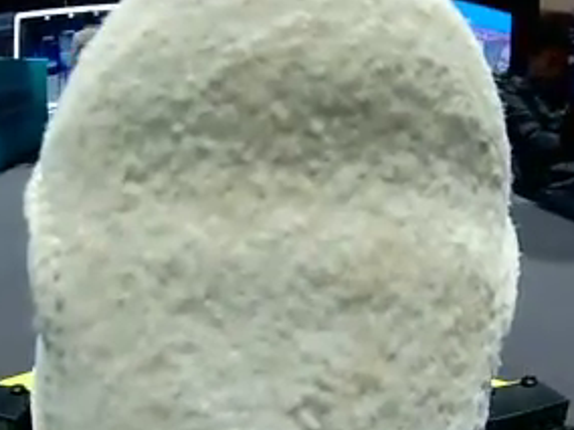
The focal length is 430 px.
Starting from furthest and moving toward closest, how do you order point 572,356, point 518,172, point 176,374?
point 518,172 > point 572,356 > point 176,374

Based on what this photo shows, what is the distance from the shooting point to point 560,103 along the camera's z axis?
1.38 m

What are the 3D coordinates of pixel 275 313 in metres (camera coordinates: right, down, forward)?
(-0.001, 0.010, 0.044)

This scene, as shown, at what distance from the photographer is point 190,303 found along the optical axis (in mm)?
44

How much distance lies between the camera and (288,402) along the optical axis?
0.143 ft

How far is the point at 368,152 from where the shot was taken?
47 millimetres

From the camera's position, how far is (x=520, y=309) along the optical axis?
20.1 centimetres

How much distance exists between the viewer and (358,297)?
4.6 cm

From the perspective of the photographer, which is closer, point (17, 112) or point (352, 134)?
point (352, 134)

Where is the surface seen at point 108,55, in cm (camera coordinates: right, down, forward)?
(-2.2, -2.0, 4.7)

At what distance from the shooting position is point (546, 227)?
1.104 ft

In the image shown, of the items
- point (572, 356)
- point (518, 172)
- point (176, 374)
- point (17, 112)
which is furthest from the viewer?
point (518, 172)

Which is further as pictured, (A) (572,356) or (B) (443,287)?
(A) (572,356)

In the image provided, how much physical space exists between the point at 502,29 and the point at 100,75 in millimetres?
3063

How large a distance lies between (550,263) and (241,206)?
0.29 m

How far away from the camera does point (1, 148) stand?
0.43m

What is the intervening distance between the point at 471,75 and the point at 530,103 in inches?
67.70

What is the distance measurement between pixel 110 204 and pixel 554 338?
0.681 feet

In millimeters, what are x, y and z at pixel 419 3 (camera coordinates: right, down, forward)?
(17, -27, 49)

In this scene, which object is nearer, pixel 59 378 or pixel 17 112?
pixel 59 378

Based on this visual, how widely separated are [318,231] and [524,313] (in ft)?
0.66

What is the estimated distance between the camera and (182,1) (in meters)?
0.04
